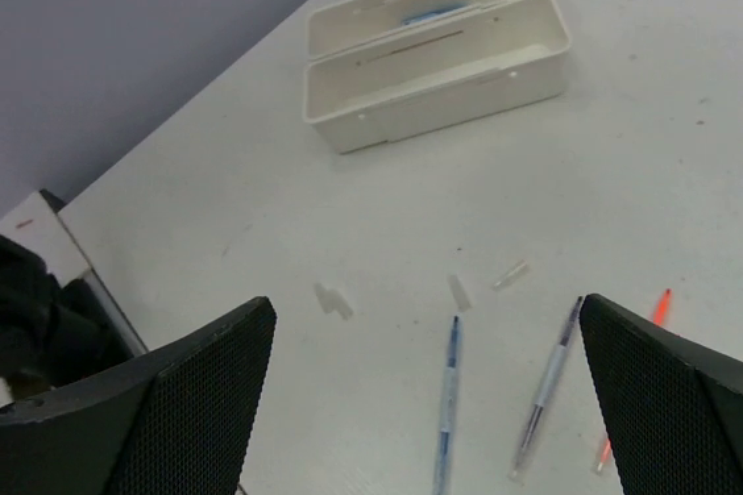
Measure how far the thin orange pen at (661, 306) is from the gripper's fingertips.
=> 0.296 meters
